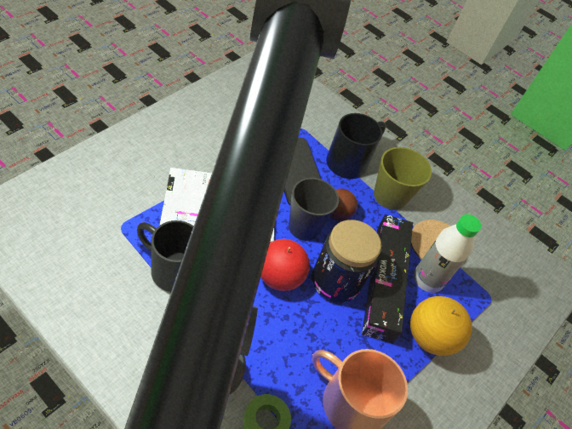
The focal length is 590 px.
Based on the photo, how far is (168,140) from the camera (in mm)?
1014

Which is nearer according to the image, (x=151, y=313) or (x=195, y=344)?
(x=195, y=344)

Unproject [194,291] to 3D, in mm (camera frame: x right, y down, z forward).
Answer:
(-45, 38, 289)

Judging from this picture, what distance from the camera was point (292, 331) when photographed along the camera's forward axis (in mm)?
838

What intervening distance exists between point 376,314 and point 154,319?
312mm

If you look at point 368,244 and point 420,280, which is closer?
point 368,244

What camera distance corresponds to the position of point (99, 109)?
2161mm

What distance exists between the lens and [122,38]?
242.6cm

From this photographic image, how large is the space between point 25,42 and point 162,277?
1899mm

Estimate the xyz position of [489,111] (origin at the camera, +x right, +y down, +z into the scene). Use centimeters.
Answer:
(87.2, -44.0, 257.2)

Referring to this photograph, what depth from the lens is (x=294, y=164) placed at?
102.1 cm

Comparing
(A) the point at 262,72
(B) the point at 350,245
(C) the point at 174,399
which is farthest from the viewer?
(B) the point at 350,245

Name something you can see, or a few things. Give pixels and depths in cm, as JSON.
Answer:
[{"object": "box", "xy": [389, 281], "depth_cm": 87.4}, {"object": "jar", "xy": [346, 260], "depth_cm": 79.5}, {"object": "mug", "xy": [352, 153], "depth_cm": 98.6}]

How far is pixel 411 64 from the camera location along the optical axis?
2.68 m

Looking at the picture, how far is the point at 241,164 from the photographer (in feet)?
1.07

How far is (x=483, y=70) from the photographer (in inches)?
108.19

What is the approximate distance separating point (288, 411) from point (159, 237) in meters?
0.29

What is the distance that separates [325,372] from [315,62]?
50.8 centimetres
